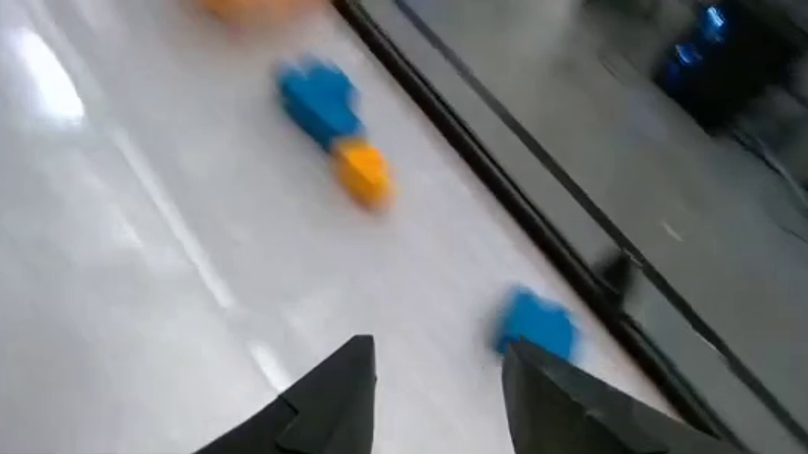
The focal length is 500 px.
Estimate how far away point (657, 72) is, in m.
2.591
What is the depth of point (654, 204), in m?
2.056
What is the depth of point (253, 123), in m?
0.469
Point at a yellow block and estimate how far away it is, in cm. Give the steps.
Pixel: (358, 161)
Edge pixels: (353, 138), (370, 206)
Apparent span = sqrt((370 - 353)^2 + (206 - 138)^2) = 70 px
True span ≈ 6.4 cm
Depth = focal length * true span / apparent span = 500 * 6.4 / 70 = 45.7 cm
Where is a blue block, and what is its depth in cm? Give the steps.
Pixel: (536, 320)
Edge pixels: (503, 318), (575, 338)
Apparent span = sqrt((575 - 503)^2 + (338 - 318)^2) = 75 px
True span ≈ 6.1 cm
Depth = focal length * true span / apparent span = 500 * 6.1 / 75 = 40.7 cm
